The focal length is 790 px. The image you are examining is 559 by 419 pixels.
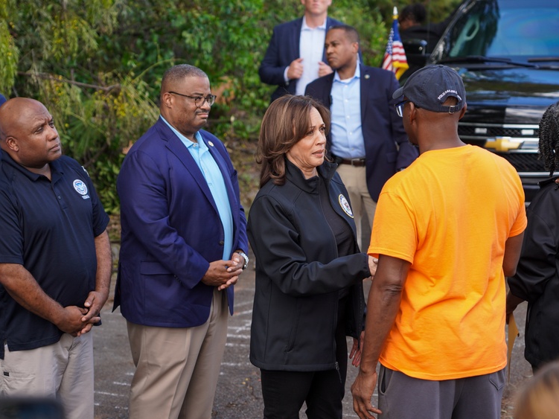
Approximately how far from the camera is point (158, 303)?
13.0 ft

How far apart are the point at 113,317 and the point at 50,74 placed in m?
2.75

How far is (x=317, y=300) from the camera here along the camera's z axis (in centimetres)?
364

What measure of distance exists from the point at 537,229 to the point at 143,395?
210 centimetres

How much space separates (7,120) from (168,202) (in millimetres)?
882

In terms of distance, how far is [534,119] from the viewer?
7.05 m

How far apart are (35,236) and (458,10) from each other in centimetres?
680

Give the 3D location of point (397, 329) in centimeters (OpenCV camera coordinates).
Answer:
(47, 47, 313)

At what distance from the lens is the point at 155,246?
388cm

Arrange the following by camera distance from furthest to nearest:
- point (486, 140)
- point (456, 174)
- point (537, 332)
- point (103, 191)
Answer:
point (103, 191) > point (486, 140) > point (537, 332) > point (456, 174)

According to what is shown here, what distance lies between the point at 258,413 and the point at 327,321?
1.59m

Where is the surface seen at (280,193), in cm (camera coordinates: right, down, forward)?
(0, -7, 361)

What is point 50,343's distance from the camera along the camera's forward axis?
12.3 feet

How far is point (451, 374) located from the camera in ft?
9.98

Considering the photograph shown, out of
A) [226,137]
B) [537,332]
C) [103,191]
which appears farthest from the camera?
[226,137]

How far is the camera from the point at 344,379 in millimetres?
3889

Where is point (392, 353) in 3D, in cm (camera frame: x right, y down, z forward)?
(45, 57, 314)

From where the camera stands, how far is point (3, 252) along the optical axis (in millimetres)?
3538

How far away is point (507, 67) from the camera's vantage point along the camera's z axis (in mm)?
7874

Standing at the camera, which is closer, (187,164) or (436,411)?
(436,411)

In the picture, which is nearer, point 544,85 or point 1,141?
point 1,141

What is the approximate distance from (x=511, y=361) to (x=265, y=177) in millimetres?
3115

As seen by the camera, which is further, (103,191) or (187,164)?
(103,191)
